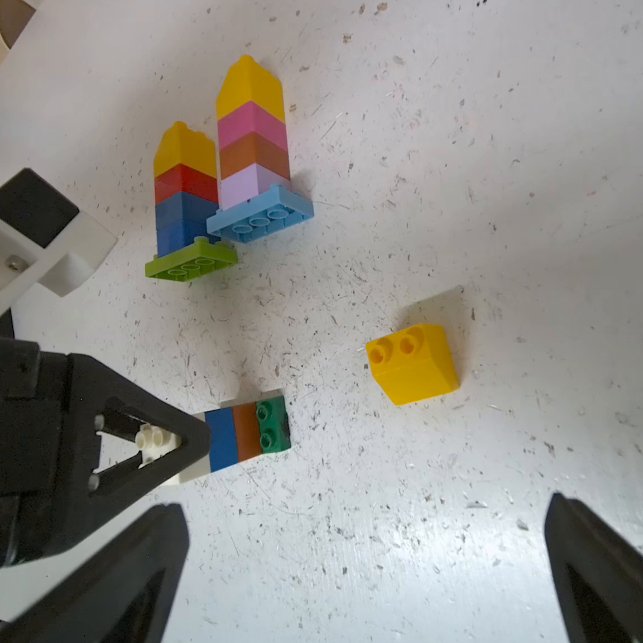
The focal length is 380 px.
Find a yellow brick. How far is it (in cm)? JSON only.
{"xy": [412, 364], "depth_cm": 17.3}
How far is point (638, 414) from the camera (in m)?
0.154
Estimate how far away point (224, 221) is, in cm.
23.7
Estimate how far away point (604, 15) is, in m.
0.169
